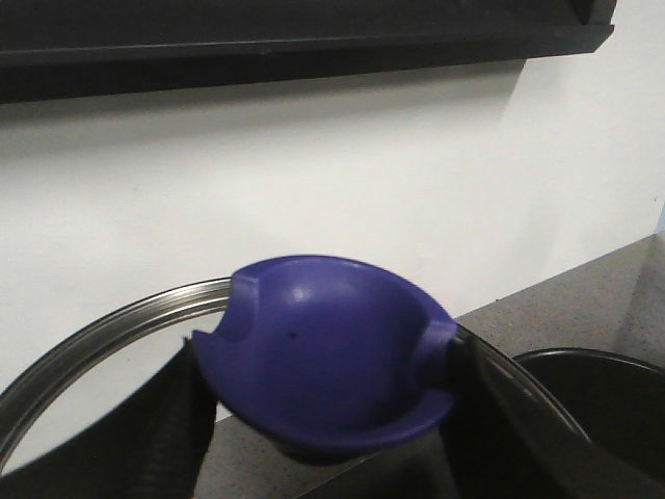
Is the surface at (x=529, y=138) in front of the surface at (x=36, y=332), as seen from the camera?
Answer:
no
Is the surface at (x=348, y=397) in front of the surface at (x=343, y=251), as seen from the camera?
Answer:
yes
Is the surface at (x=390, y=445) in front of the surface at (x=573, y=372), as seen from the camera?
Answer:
yes
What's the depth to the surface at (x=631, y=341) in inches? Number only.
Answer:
22.2
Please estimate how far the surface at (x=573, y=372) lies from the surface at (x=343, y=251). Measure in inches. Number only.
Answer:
8.1
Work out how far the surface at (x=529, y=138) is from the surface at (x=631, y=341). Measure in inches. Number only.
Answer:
9.8
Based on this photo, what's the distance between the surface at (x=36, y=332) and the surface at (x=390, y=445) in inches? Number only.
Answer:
12.2
